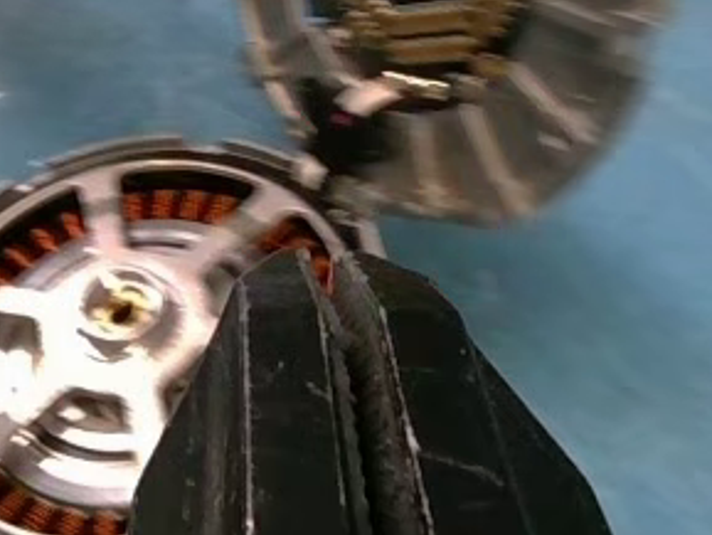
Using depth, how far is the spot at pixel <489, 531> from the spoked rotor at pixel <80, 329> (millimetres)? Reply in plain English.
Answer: They're about 120 millimeters apart.
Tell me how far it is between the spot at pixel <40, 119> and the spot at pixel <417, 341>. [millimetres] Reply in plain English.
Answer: Straight line: 187 millimeters.
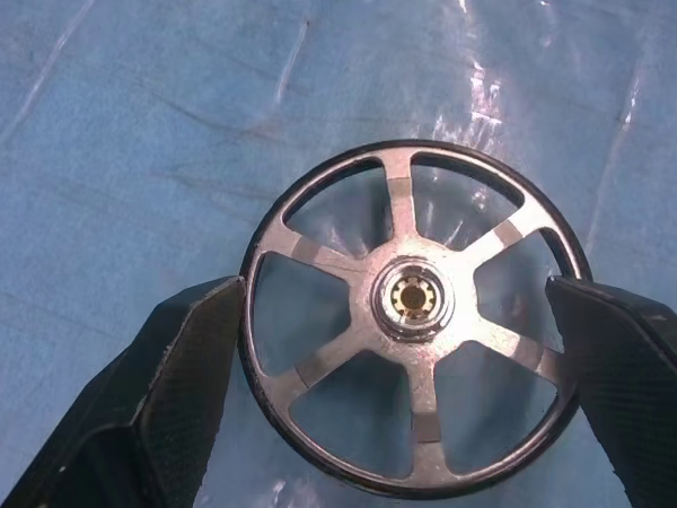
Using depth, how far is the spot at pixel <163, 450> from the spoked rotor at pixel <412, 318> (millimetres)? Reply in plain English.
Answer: They're about 54 millimeters apart.
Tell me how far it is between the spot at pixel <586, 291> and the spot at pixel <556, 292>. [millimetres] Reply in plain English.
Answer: Straight line: 8 millimeters.
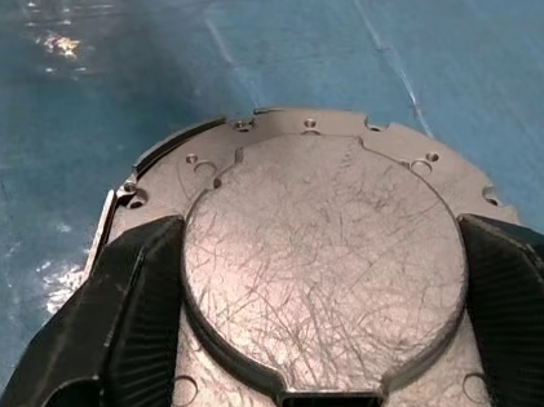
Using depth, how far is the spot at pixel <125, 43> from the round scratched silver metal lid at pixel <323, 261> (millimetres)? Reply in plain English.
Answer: They're about 130 millimeters apart.
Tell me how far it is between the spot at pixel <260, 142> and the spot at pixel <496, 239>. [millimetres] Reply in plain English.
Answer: Straight line: 52 millimeters.
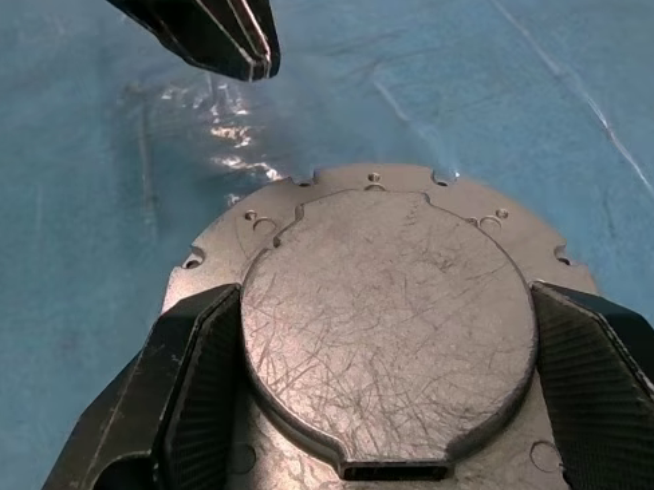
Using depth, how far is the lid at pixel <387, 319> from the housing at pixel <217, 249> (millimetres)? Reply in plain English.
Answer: They're about 40 millimeters apart.
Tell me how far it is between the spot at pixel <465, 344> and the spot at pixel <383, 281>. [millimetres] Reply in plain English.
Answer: Straight line: 18 millimeters.
